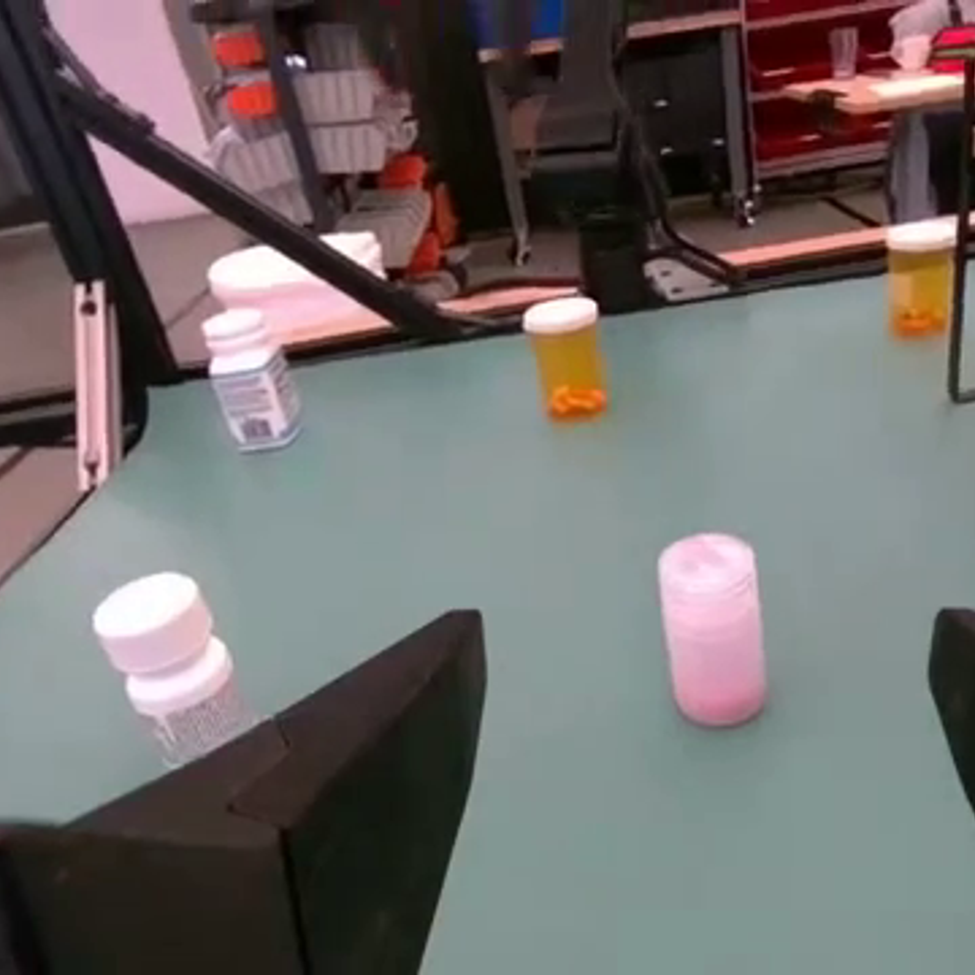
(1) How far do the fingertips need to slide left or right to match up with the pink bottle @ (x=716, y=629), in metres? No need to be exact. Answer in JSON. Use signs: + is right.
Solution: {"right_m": 0.02}
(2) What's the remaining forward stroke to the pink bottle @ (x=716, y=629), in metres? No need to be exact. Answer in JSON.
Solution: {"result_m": 0.16}
